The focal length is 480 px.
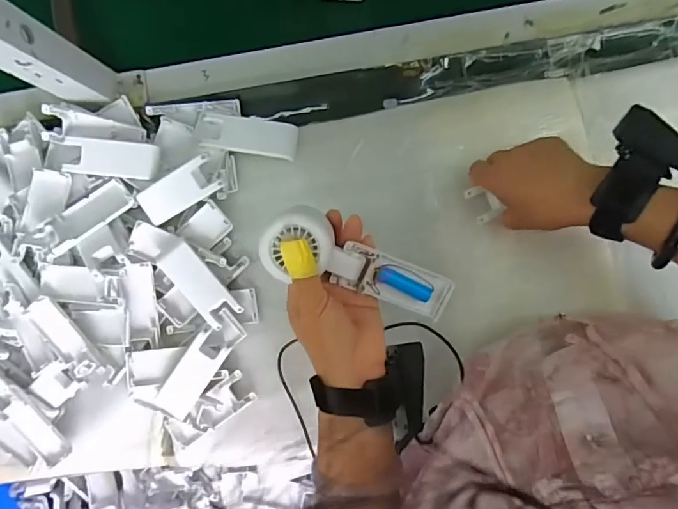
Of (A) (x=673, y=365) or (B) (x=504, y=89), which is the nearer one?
(A) (x=673, y=365)

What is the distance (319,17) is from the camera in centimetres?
59.9

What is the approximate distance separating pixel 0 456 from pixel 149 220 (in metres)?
0.33

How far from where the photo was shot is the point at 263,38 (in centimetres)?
60.3

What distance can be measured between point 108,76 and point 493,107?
1.380 feet

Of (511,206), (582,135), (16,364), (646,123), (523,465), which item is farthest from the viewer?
(16,364)

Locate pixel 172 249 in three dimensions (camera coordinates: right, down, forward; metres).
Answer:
(-0.177, -0.005, 0.516)

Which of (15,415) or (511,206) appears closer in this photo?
(511,206)

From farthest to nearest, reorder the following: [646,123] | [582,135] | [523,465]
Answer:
[582,135]
[646,123]
[523,465]

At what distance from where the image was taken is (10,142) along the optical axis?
0.55 metres

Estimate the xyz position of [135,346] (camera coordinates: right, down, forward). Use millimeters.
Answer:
(-226, 102, 537)

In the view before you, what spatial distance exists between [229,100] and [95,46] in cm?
18.7

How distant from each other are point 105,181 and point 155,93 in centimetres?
12.0

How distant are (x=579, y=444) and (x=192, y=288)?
0.39 m

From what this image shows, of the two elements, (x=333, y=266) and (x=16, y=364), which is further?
(x=16, y=364)

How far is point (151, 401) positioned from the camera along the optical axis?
0.53m

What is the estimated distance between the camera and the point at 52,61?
46.1 centimetres

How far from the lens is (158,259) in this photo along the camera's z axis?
51.9cm

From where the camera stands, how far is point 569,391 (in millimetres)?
290

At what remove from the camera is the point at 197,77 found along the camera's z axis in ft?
1.83

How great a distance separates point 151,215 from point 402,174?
279mm

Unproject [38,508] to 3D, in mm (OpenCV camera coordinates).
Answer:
(-429, 362, 689)

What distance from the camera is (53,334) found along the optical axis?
525 millimetres
